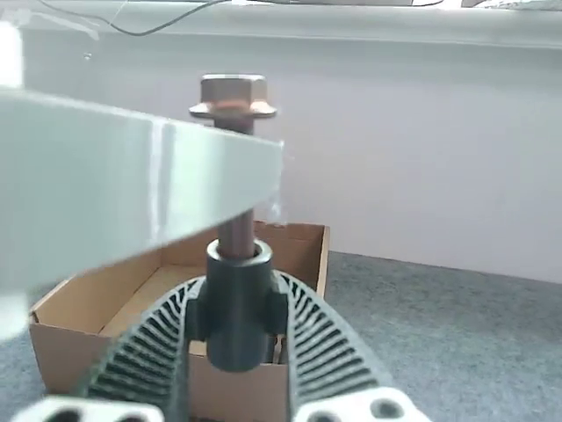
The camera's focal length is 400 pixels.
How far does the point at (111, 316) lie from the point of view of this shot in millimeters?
349mm.

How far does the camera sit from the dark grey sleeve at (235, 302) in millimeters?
104mm.

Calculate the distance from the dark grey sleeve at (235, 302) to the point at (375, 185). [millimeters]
345mm.

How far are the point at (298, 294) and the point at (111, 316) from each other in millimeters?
291mm.

